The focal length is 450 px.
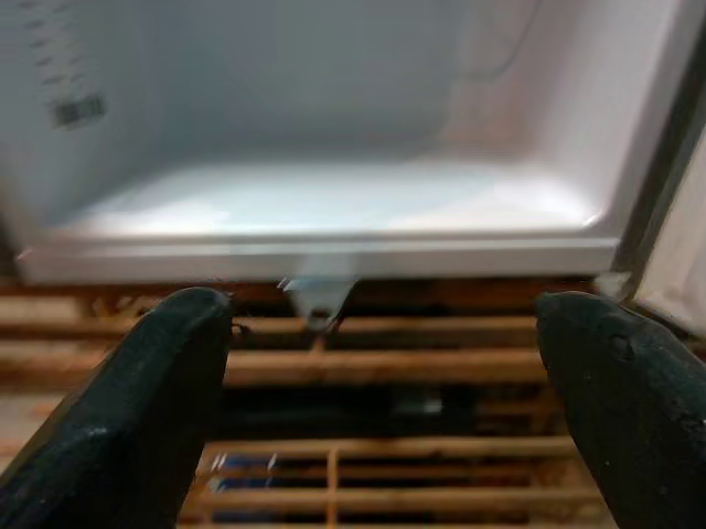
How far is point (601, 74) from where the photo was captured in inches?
10.22

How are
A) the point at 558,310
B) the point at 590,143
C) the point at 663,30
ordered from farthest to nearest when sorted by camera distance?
the point at 590,143
the point at 663,30
the point at 558,310

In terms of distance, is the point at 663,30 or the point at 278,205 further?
the point at 278,205

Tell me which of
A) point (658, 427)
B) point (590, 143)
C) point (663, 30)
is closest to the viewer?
point (658, 427)

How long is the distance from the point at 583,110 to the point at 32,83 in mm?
343

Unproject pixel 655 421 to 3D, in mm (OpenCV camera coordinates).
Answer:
(43, 23, 63)

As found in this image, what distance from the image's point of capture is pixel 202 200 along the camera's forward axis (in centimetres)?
29.7

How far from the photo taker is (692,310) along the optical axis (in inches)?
8.41

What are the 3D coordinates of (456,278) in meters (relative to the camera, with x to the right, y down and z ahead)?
(0.066, 0.013, 0.286)

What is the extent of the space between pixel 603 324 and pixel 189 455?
0.075 m

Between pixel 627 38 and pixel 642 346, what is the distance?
9.32 inches

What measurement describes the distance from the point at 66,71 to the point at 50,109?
3.4 centimetres

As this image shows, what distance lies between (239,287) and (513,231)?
6.83 inches

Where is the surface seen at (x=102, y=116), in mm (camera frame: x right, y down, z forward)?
(-189, -106, 334)

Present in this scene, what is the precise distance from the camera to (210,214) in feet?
0.921

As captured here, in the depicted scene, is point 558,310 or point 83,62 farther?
point 83,62

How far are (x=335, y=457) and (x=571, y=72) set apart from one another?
1.107 ft

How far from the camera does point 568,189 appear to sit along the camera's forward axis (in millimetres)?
286

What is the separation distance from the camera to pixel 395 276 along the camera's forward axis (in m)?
0.275

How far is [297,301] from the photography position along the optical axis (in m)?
0.265

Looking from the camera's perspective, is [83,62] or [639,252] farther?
[83,62]

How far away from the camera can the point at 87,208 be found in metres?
0.287

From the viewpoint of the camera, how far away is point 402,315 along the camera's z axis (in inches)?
11.36
